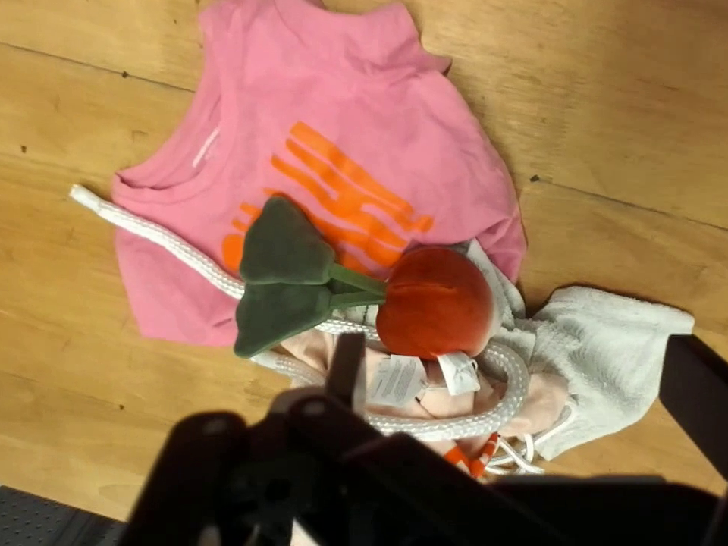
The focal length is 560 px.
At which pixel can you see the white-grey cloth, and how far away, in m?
(602, 356), 0.396 m

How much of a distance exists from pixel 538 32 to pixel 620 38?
5.0cm

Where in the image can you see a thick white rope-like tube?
(152, 231)

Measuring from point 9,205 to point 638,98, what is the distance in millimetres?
497

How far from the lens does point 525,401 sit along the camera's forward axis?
0.372m

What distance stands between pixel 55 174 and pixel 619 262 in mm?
444

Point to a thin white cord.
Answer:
(523,456)

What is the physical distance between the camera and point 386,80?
0.353 m

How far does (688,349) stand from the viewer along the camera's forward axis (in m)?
0.140

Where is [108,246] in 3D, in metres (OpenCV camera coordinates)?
(-0.212, -0.022, 0.486)

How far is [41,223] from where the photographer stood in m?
0.492

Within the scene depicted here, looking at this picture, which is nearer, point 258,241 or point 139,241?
point 258,241

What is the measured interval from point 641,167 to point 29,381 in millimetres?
574

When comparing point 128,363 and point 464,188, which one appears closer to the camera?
point 464,188

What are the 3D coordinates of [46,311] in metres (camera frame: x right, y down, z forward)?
(-0.284, 0.035, 0.527)

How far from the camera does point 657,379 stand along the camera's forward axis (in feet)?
1.289

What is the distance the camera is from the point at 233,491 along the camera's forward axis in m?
0.103

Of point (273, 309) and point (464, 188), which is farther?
point (273, 309)

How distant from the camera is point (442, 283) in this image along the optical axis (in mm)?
336

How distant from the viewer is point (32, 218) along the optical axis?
492 mm
